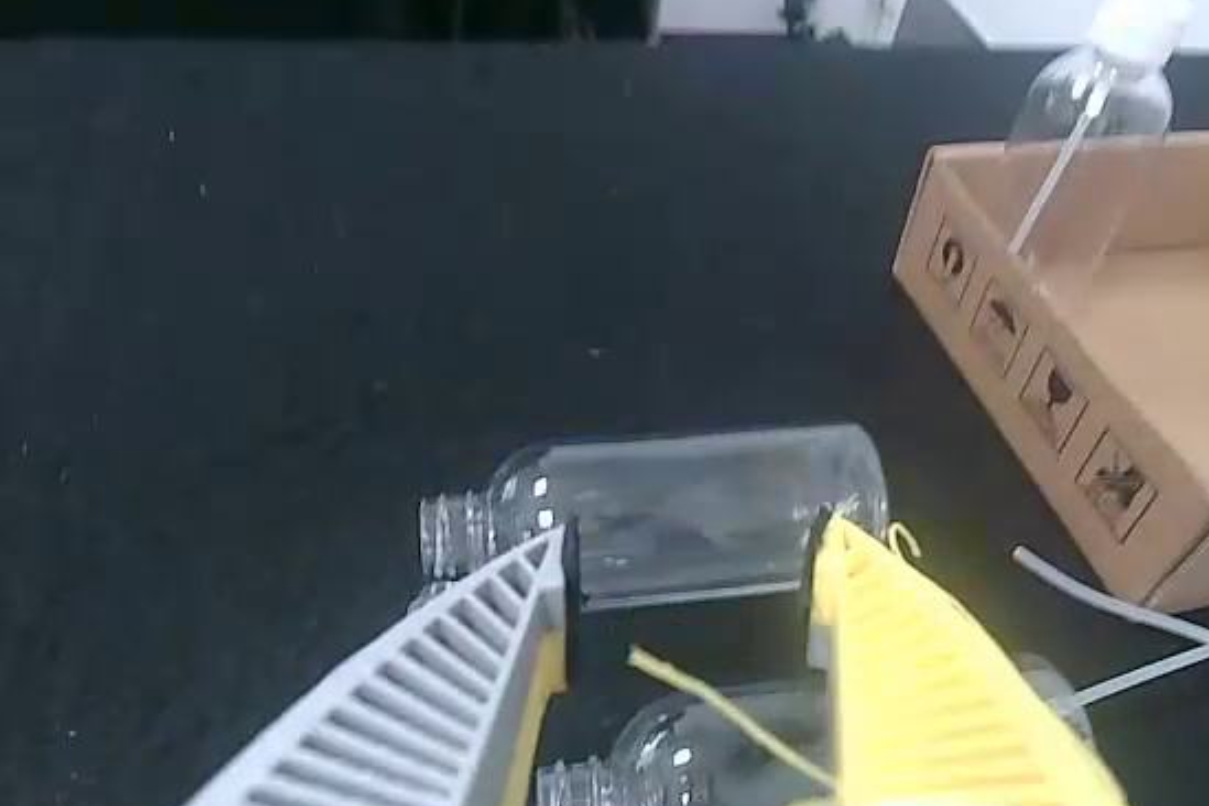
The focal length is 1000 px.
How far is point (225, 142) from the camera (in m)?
0.381
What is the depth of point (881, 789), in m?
0.085
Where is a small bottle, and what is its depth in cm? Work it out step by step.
Position in the image: (1104, 91)
Endpoints: (1053, 61), (1170, 112)
Span in the image = sqrt((1170 - 1053)^2 + (112 - 61)^2) = 128 px
True span ≈ 3.8 cm
Depth = focal length * true span / span in the image = 1000 * 3.8 / 128 = 29.7 cm
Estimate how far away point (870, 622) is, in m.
0.111
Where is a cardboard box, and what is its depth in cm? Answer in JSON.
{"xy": [1205, 417], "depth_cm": 34.1}
